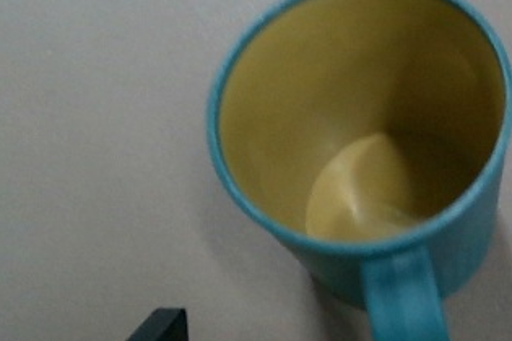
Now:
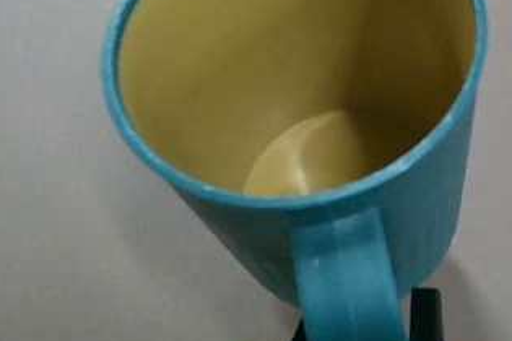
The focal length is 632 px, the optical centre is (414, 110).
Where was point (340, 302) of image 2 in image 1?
moved
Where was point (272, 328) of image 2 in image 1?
out of view
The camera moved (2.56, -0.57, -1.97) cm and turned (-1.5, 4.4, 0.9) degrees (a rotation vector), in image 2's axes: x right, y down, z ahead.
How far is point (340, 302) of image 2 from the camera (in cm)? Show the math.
In image 1: it moved, so can't triangulate
Estimated depth ≈ 11.6 cm
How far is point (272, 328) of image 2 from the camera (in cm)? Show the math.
In image 1: out of view, so can't triangulate
Estimated depth ≈ 24.2 cm
